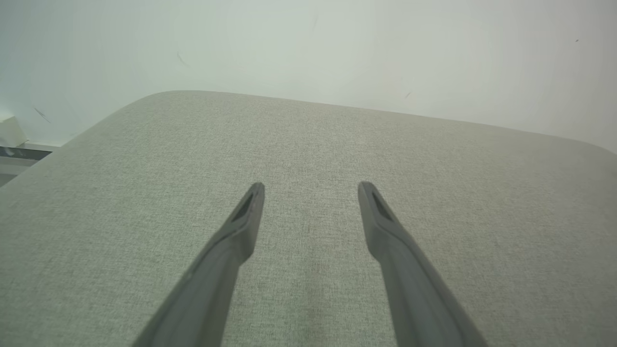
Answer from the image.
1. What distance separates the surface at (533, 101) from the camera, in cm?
approx. 63.1 centimetres
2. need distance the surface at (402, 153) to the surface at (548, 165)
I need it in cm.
approx. 24.4 centimetres
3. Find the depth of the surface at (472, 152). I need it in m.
approx. 0.343 metres
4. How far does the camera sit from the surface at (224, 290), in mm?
approx. 69 millimetres
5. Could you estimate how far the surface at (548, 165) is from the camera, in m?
approx. 0.344 metres
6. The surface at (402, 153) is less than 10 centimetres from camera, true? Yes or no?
no
